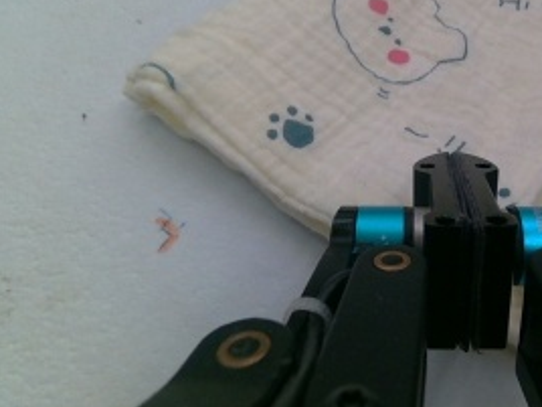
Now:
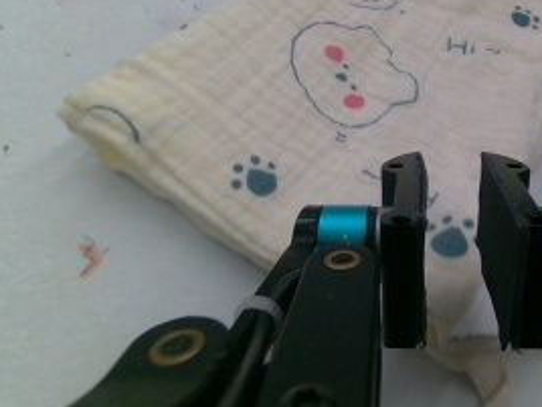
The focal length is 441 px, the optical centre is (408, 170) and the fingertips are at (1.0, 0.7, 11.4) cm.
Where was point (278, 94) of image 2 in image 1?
[318, 46]
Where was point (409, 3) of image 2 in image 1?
out of view
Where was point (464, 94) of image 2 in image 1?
[517, 51]
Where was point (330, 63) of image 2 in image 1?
[374, 16]
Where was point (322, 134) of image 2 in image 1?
[364, 89]
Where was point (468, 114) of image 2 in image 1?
[520, 73]
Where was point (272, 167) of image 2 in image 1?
[309, 119]
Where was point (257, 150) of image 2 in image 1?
[295, 102]
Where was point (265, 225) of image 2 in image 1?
[302, 178]
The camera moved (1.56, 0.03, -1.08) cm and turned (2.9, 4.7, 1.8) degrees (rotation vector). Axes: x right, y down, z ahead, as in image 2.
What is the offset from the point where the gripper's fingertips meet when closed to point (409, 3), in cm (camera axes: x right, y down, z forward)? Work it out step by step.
In image 1: out of view, so can't triangulate
Estimated depth: about 21.5 cm
Right of the camera = (x - centre x) * depth / focal length = (409 - 408) * 21.5 / 441 = 0.0 cm
Down from the camera = (y - centre y) * depth / focal length = (3 - 170) * 21.5 / 441 = -8.1 cm
Offset = (right, down, depth) - fingertips = (0.0, -8.1, 21.5) - (1.0, 0.7, 11.4) = (-1.0, -8.8, 10.1) cm
Between the fingers? no
